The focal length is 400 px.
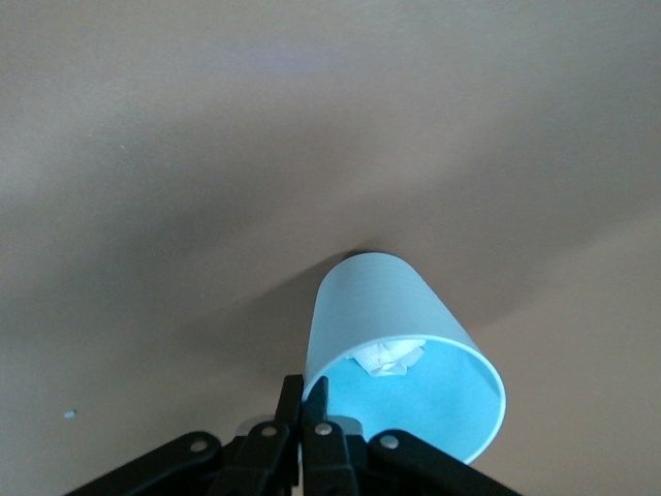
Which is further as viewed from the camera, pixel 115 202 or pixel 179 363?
pixel 179 363

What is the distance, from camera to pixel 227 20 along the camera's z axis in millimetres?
169

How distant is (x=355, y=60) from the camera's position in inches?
6.92

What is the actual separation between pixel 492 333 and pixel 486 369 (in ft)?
0.343

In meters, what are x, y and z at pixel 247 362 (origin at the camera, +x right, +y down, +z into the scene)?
(-0.053, 0.070, 0.249)

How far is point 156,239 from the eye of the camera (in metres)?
0.212

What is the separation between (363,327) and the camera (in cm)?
14.2

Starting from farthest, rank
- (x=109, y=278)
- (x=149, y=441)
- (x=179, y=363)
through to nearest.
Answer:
(x=149, y=441), (x=179, y=363), (x=109, y=278)

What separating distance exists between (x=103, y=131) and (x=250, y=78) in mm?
75

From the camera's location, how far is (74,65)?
17.5cm

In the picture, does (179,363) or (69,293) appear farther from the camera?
(179,363)

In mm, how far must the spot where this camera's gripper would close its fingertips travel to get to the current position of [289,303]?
74

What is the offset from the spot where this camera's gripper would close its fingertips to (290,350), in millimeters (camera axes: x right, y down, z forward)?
(-15, 2, 81)

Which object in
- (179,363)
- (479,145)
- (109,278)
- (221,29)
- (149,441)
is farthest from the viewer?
(149,441)

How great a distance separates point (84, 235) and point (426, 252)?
18.4 centimetres

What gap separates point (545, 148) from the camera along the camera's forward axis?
0.634 ft

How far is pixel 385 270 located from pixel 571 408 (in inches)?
7.44

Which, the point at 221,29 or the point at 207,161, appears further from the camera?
the point at 207,161

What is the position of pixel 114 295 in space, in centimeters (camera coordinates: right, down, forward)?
(-12.5, 2.6, 22.7)

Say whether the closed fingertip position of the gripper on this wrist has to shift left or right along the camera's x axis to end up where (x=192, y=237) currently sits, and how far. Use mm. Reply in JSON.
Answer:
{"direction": "left", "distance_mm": 64}

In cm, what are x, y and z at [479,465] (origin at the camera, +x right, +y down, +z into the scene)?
(10.9, 16.0, 29.4)

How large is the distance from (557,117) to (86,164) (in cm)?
22.8

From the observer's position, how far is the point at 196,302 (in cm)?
23.0

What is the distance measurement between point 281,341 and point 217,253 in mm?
67

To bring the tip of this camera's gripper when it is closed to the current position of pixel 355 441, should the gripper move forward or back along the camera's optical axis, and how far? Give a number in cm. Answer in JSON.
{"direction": "back", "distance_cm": 4.5}

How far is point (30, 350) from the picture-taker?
243 mm

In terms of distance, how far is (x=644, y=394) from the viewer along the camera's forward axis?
266 mm
